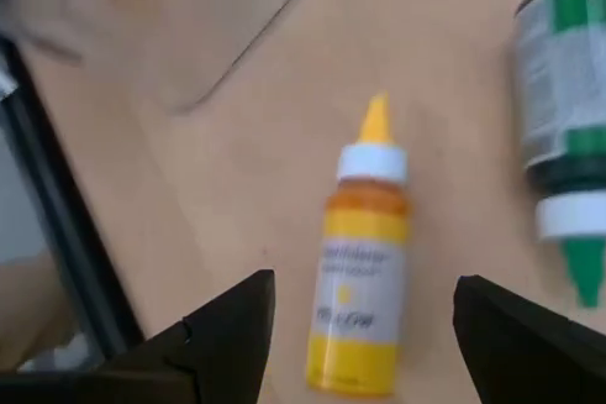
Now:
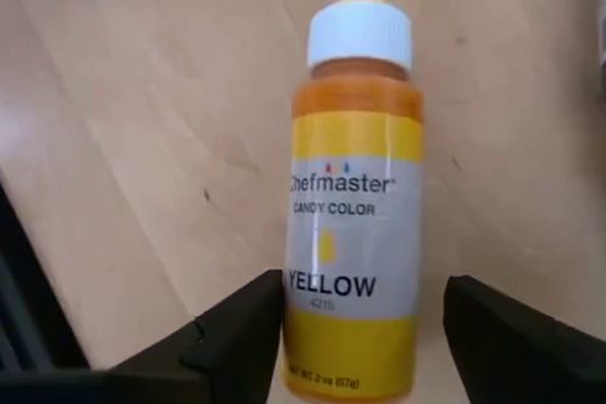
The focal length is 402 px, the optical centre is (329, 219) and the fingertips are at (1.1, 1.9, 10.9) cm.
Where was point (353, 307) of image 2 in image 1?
[358, 333]
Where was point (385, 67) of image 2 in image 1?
[385, 186]
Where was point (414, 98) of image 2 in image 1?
[402, 205]
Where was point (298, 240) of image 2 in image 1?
[324, 289]
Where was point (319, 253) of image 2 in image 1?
[338, 298]
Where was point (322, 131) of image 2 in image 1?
[344, 222]
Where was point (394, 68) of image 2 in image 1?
[391, 187]
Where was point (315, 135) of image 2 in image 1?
[340, 223]
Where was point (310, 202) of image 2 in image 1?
[334, 265]
